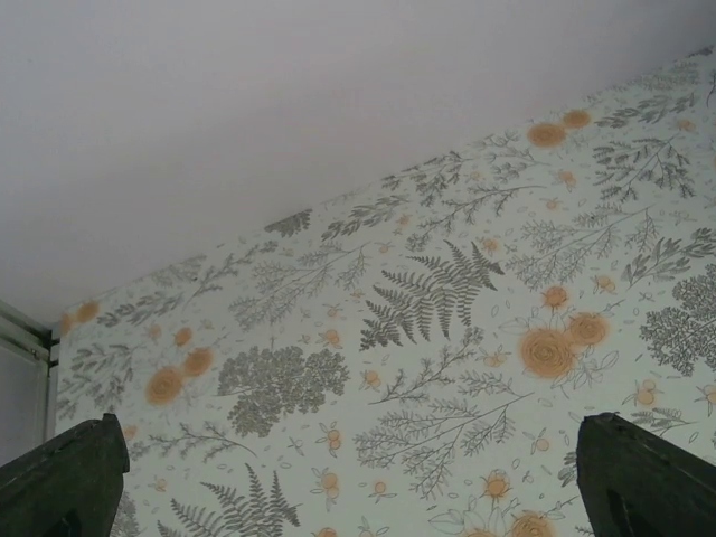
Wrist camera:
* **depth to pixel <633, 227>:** 467 millimetres
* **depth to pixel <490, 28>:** 465 millimetres
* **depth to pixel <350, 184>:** 562 millimetres
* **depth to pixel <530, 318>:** 439 millimetres
